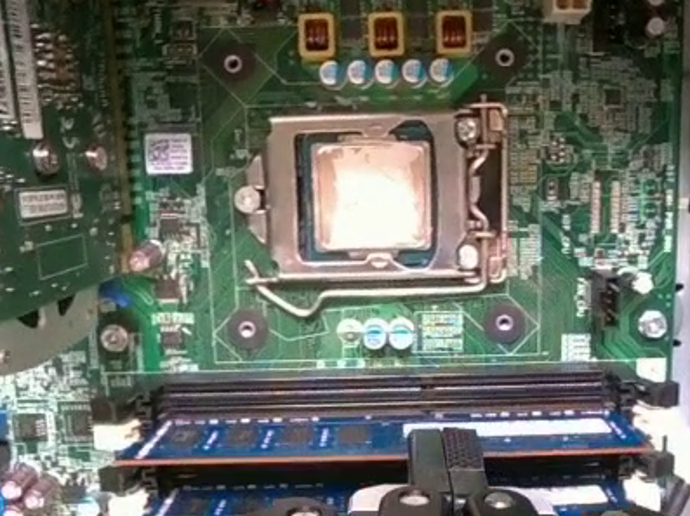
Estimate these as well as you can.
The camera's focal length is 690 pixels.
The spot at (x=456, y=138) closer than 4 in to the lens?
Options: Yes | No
No

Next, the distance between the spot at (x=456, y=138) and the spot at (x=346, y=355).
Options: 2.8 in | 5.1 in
2.8 in

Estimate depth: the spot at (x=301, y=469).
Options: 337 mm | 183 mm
183 mm

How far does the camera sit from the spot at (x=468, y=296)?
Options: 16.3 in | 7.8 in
7.8 in

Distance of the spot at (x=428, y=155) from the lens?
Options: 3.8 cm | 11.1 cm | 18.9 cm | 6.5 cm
18.9 cm

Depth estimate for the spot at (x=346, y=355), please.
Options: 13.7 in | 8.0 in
8.0 in

